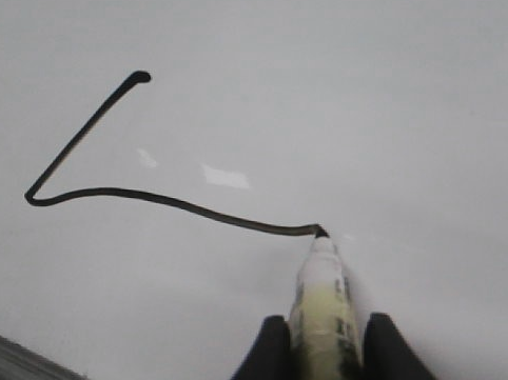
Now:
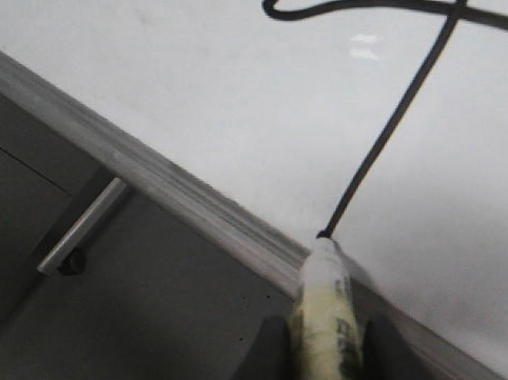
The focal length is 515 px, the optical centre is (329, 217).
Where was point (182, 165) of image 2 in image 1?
out of view
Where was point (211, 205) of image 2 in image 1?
out of view
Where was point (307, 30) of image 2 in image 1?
[57, 208]
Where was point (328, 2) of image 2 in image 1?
[68, 189]
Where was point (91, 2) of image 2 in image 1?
out of view
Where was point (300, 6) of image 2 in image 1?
[51, 193]
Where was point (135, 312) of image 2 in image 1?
out of view
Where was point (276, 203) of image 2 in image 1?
[50, 341]
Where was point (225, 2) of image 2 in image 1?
out of view
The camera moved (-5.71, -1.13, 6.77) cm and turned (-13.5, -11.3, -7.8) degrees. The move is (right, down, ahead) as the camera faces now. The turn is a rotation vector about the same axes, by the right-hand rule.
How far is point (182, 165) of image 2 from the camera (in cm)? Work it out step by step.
Same point in image 1: out of view, so can't triangulate
Estimated depth: about 20.5 cm
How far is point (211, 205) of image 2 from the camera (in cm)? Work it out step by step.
Same point in image 1: out of view, so can't triangulate
Estimated depth: about 19.9 cm
